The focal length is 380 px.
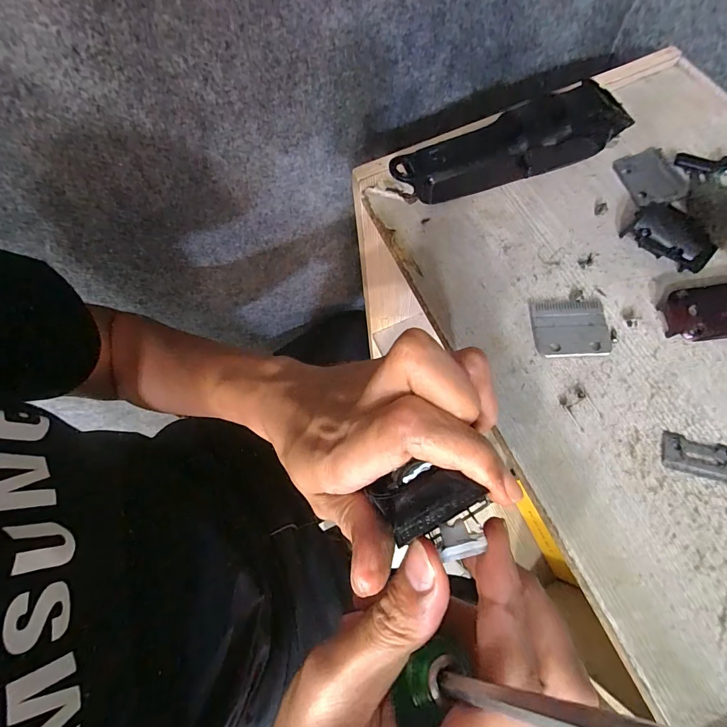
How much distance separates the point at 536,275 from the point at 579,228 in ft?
0.170

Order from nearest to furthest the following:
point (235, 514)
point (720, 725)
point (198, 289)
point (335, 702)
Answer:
point (335, 702) < point (720, 725) < point (235, 514) < point (198, 289)

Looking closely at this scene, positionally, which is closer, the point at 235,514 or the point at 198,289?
the point at 235,514

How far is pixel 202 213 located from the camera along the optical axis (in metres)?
0.435

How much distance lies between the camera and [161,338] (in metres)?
0.339

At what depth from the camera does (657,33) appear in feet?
1.188

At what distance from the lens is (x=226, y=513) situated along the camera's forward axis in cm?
40.6

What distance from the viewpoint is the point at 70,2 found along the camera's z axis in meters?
0.251

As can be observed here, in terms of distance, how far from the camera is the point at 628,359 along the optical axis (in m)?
0.243

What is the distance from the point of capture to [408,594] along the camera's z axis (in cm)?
13.7

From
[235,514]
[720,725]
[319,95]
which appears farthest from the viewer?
[235,514]

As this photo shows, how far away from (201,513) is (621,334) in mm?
403

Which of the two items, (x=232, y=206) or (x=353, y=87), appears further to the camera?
(x=232, y=206)

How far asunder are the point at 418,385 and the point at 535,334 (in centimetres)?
15.0

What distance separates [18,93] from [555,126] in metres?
0.385

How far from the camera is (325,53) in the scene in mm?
344

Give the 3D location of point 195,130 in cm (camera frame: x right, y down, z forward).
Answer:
(-15.7, -21.8, 35.7)

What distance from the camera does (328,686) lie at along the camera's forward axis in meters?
0.137

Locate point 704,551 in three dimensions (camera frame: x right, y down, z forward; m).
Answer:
(0.183, 0.101, 0.205)

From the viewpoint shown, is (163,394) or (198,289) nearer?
(163,394)

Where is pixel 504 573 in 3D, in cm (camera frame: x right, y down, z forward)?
(4.8, 7.1, 12.9)

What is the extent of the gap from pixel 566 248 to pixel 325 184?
311 millimetres

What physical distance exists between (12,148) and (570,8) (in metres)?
0.553
